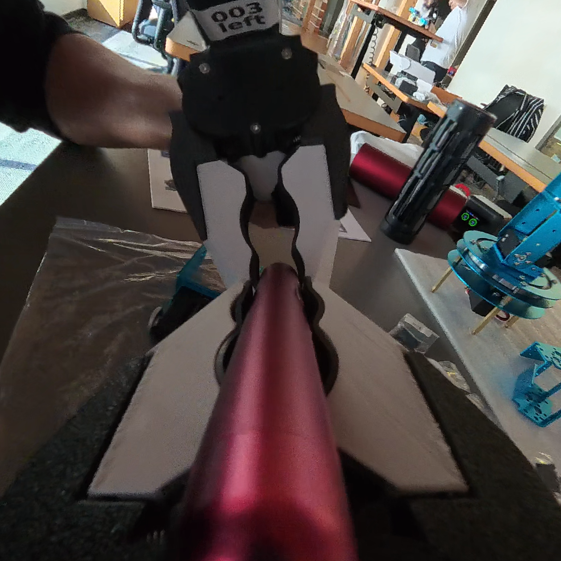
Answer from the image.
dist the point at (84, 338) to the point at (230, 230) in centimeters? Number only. 13.4
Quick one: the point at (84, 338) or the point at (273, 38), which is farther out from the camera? point at (84, 338)
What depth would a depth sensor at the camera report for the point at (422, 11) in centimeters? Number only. 474.3
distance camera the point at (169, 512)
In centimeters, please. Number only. 5.8
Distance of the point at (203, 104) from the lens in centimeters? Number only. 19.8
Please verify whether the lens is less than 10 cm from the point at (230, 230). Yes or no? no
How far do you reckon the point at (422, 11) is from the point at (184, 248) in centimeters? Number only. 571.6
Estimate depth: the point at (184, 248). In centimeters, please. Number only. 35.0
